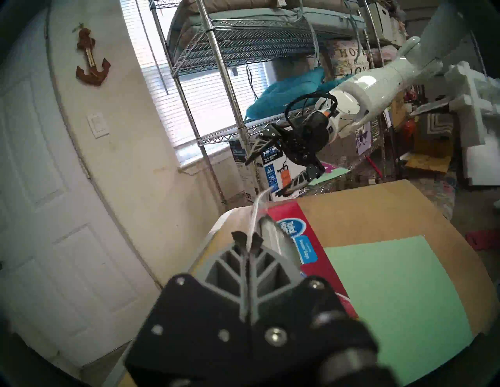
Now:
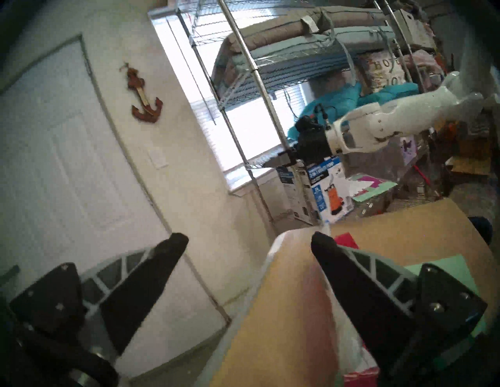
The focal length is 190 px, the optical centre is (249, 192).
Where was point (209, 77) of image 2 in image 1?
[164, 42]
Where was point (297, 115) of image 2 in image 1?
[258, 96]
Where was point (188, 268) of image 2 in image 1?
[130, 250]
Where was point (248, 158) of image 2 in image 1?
[201, 134]
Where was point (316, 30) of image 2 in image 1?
[284, 4]
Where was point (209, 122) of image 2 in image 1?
[161, 91]
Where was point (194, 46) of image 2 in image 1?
[153, 9]
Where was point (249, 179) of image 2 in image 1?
[201, 156]
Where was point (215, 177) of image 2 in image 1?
[164, 152]
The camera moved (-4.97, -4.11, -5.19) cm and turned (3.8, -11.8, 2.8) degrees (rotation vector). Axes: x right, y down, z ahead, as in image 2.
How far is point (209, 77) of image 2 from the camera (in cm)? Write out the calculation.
In image 1: (164, 42)
Lens distortion: too large to triangulate
Depth by eye ~ 95.1 cm
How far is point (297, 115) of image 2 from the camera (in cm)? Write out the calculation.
In image 1: (258, 96)
Lens distortion: small
With the camera's turn undone = (258, 96) rotated by (-3.8, 11.8, -2.8) degrees = (293, 108)
Parallax in y = 108 - 115 = -7 px, too small to triangulate
Depth by eye ~ 137.5 cm
